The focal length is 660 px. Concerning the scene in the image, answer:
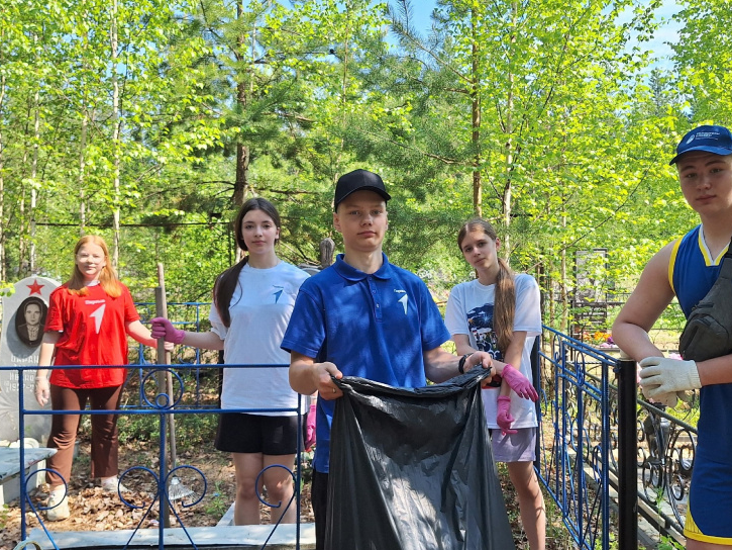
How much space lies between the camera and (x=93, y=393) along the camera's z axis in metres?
4.15

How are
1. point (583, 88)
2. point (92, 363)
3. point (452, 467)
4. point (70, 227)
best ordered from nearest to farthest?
point (452, 467)
point (92, 363)
point (583, 88)
point (70, 227)

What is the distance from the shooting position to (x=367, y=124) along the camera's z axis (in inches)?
339

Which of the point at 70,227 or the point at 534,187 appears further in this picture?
the point at 70,227

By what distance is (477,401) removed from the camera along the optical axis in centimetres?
198

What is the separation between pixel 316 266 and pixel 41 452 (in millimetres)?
4132

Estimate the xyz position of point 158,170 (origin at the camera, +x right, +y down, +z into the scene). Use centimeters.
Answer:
(-293, -147, 932)

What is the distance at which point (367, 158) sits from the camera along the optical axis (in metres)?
8.55

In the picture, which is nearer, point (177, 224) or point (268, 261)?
point (268, 261)

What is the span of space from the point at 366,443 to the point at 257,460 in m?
1.35

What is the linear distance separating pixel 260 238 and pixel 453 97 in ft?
20.5

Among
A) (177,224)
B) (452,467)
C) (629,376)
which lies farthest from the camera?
(177,224)

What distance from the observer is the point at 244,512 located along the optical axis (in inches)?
121

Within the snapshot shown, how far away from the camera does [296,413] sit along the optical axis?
3011mm

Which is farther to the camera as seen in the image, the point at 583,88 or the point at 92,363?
the point at 583,88

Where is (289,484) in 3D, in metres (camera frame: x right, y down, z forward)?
(-0.35, 0.95, 3.01)

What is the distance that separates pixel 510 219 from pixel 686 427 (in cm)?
551

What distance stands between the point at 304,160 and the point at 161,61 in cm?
227

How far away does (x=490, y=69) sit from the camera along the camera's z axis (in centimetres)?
759

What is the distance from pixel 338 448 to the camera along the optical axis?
6.00ft

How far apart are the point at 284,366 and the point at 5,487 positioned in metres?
3.42

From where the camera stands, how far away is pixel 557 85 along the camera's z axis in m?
7.42

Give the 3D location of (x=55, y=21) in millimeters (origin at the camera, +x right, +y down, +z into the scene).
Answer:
(-4076, -3314, 8659)
